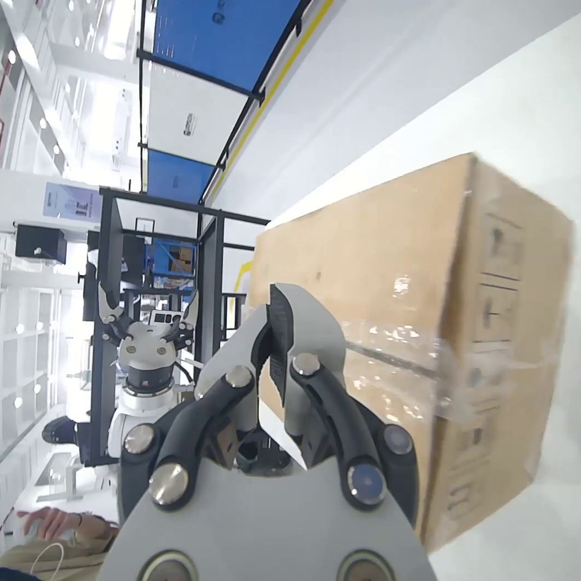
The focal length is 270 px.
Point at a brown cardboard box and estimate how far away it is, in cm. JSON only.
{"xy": [468, 257], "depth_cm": 14.6}
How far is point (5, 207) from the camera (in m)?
2.73
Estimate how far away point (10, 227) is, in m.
2.79
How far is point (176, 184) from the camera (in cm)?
301.4
